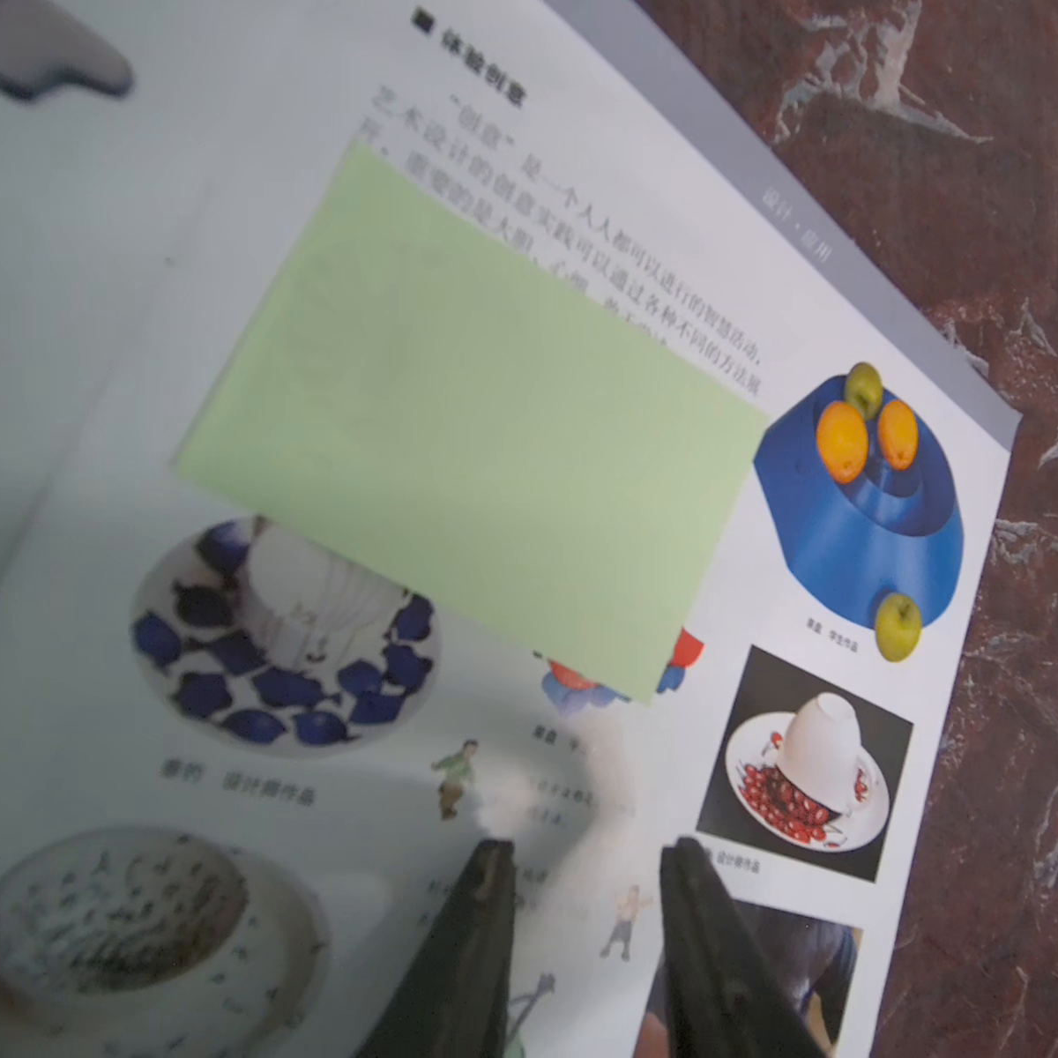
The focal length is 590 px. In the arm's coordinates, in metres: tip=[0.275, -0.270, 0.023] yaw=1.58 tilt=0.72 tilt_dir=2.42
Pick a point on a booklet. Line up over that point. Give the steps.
Booklet: at (225, 751)
Spot straight below the gripper: (558, 837)
Gap right in the picture ~ -0.050 m
Gap up in the picture ~ 0.021 m
Picture right, in the arm's axes = (cos(yaw), sin(yaw)) = (cos(1.58), sin(1.58)) = (-0.009, 1.000)
Picture up, in the arm's axes = (-sin(yaw), cos(yaw)) = (-1.000, -0.009)
Move = gap right * picture right + gap up * picture up = -0.050 * (-0.009, 1.000) + 0.021 * (-1.000, -0.009) = (-0.021, -0.050) m
New position = tip + move = (0.275, -0.270) + (-0.021, -0.050) = (0.254, -0.320) m
Length of the move = sqrt((-0.021)**2 + (-0.050)**2) = 0.054 m
Lined up to begin with (within 0.02 m)? 0.054 >= 0.02, so no
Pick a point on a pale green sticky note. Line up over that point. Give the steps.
Pale green sticky note: at (442, 416)
Spot straight below the gripper: (558, 837)
Gap right in the picture ~ -0.021 m
Gap up in the picture ~ 0.066 m
Picture right, in the arm's axes = (cos(yaw), sin(yaw)) = (cos(1.58), sin(1.58)) = (-0.009, 1.000)
Picture up, in the arm's axes = (-sin(yaw), cos(yaw)) = (-1.000, -0.009)
Move = gap right * picture right + gap up * picture up = -0.021 * (-0.009, 1.000) + 0.066 * (-1.000, -0.009) = (-0.066, -0.022) m
New position = tip + move = (0.275, -0.270) + (-0.066, -0.022) = (0.209, -0.292) m
Length of the move = sqrt((-0.066)**2 + (-0.022)**2) = 0.070 m
Lined up to begin with (within 0.02 m)? 0.070 >= 0.02, so no
